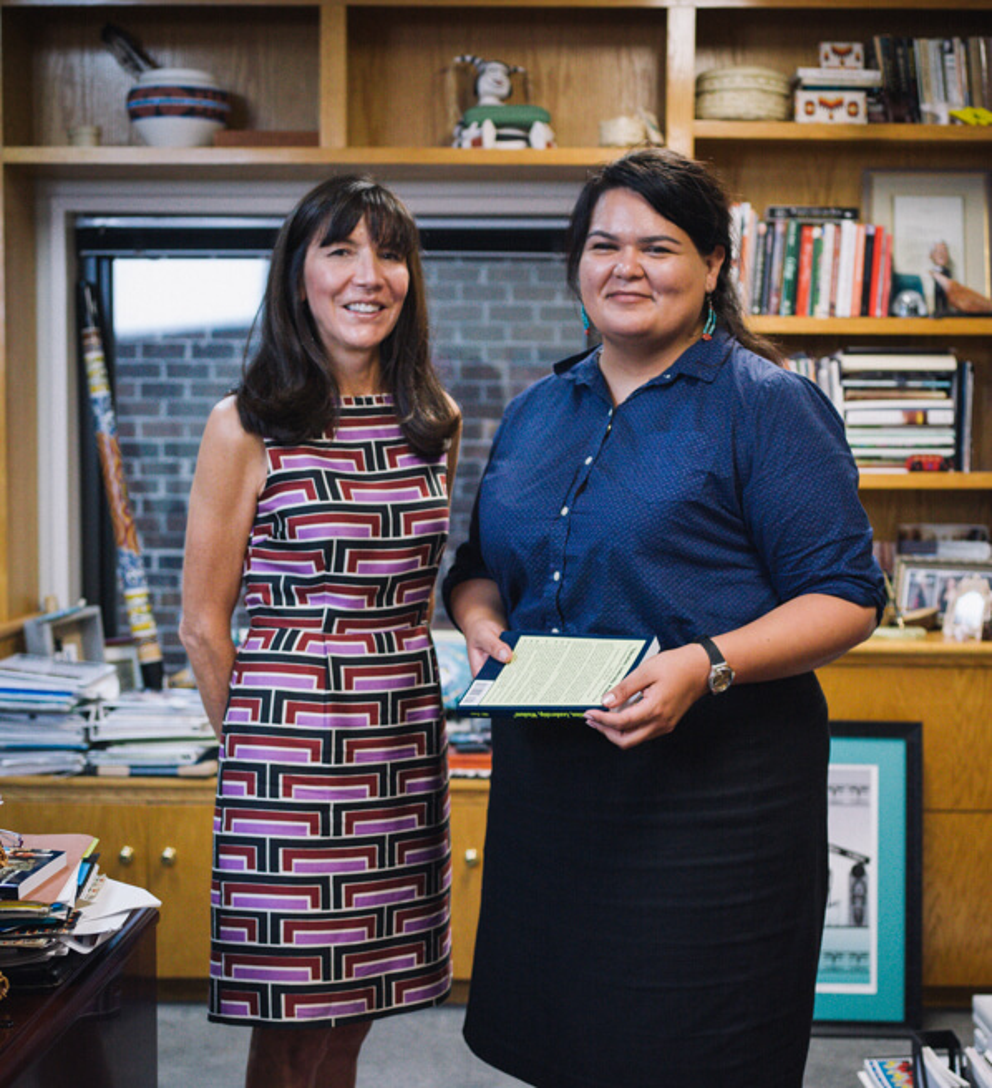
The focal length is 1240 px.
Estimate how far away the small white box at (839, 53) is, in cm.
301.8
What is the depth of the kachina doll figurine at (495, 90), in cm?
294.3
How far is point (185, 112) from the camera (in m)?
2.951
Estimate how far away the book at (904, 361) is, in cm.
297.9
